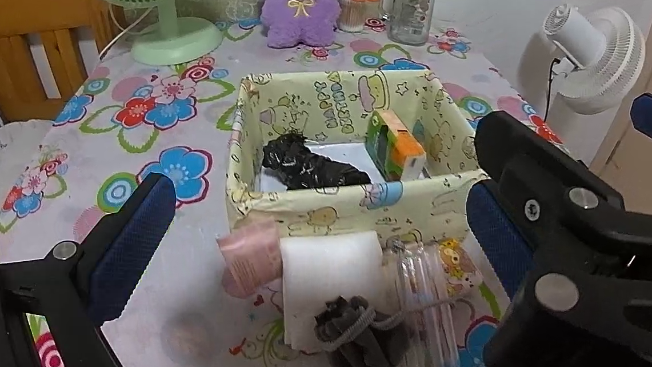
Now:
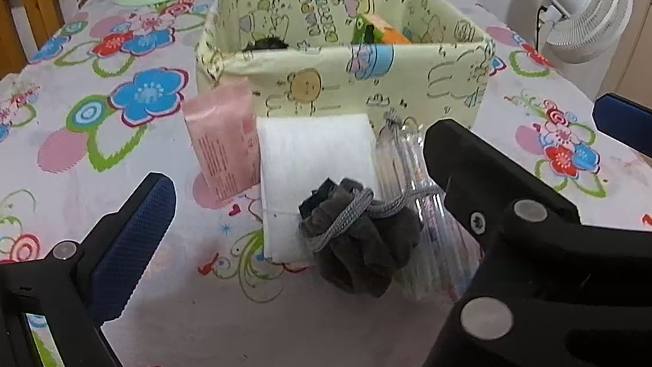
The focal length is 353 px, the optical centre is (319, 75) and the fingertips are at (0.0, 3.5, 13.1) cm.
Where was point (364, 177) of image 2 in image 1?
[370, 290]
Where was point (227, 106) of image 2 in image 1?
[255, 237]
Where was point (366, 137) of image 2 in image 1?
[374, 253]
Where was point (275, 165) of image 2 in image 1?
[295, 278]
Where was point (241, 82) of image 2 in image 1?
[267, 219]
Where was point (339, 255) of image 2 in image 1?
[345, 355]
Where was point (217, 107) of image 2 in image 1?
[247, 239]
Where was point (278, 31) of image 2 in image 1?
[297, 124]
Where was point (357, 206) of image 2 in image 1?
[362, 323]
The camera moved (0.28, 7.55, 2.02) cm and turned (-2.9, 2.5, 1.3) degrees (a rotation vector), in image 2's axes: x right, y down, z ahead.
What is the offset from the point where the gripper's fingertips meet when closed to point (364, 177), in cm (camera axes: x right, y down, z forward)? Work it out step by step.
Match in image 1: (370, 290)
Lens distortion: too large to triangulate
Depth by eye ≈ 19.4 cm
Right of the camera ≈ 2.6 cm
Down from the camera ≈ 5.8 cm
From the fingertips = (right, down, depth) - fingertips = (2.6, 5.8, 19.4) - (0.0, 3.5, 13.1) = (2.6, 2.3, 6.3) cm
Between the fingers? no
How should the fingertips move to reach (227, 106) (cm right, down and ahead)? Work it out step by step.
Match in image 1: (255, 237)
Lens distortion: too large to triangulate
Depth by eye ≈ 18.3 cm
Right of the camera = (x - centre x) × depth / focal length = (227 - 319) × 18.3 / 353 = -4.8 cm
Down from the camera = (y - centre y) × depth / focal length = (106 - 75) × 18.3 / 353 = 1.6 cm
From the fingertips = (right, down, depth) - fingertips = (-4.8, 1.6, 18.3) - (0.0, 3.5, 13.1) = (-4.8, -1.9, 5.2) cm
Between the fingers? no
